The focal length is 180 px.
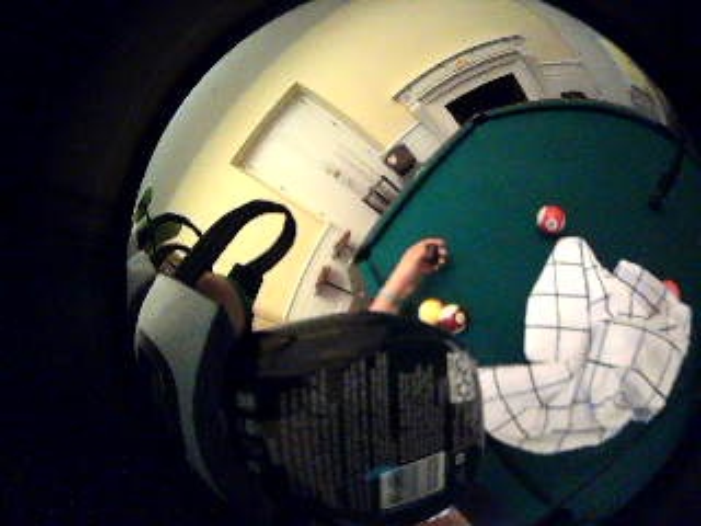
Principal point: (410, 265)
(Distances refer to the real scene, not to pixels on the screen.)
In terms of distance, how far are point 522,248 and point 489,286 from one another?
0.333 ft

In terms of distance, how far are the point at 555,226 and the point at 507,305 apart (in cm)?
17.4

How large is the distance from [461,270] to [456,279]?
2.3 centimetres

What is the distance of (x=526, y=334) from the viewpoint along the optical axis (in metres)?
0.235

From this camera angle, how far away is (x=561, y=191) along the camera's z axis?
285 millimetres

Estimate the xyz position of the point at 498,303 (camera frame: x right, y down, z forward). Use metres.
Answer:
(0.160, 0.070, 0.301)

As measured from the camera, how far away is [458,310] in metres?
0.343

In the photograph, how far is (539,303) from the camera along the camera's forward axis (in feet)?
0.788

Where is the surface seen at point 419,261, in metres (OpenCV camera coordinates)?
(0.019, -0.007, 0.403)

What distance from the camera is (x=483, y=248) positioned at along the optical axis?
0.386 metres

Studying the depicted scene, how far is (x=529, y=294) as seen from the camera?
26.5cm

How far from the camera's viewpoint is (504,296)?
0.298 metres

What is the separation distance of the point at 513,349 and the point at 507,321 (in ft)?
0.171

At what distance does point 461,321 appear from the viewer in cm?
31.9

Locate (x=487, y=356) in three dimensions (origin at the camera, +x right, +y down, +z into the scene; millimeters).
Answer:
(133, 158, 269)

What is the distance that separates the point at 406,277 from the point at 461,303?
0.132 m

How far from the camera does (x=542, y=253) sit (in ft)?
0.913
